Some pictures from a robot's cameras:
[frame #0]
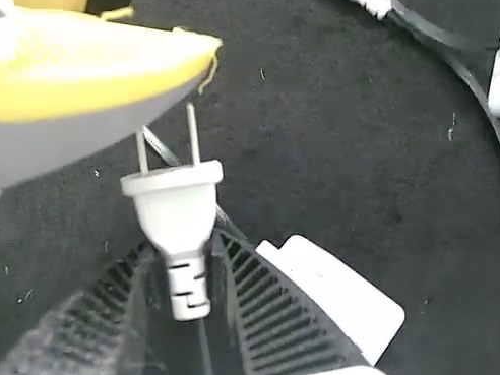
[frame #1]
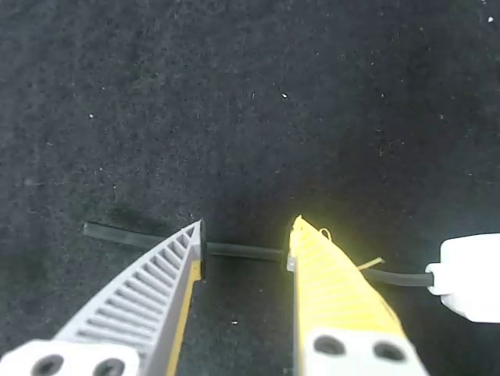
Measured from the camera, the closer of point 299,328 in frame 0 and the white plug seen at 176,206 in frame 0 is point 299,328 in frame 0.
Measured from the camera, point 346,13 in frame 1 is 5.5 inches away.
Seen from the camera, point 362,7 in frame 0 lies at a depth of 9.7 inches.
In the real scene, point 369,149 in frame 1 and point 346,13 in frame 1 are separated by 2.1 inches, point to point.
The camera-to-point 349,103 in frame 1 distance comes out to 5.6 inches.
